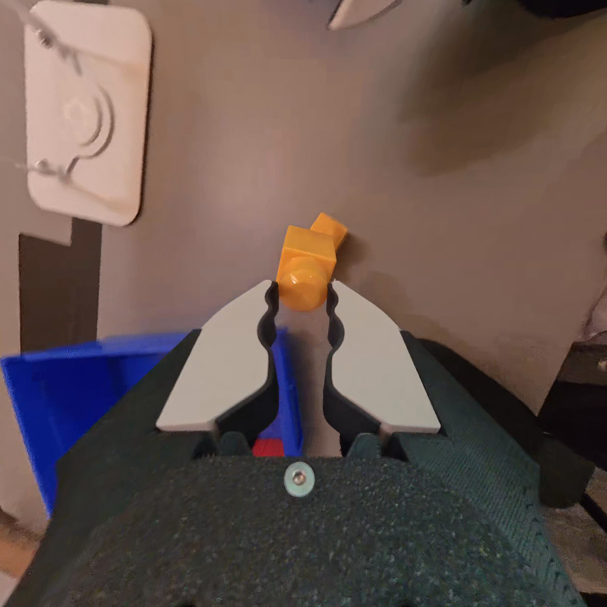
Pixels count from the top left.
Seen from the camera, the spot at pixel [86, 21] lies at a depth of 285 millimeters.
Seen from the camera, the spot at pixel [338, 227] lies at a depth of 239 millimeters.
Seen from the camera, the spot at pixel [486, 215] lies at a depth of 250 millimeters.
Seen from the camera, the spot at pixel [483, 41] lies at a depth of 227 millimeters.
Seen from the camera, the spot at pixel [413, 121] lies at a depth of 248 millimeters.
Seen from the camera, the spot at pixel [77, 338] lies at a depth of 374 millimeters.
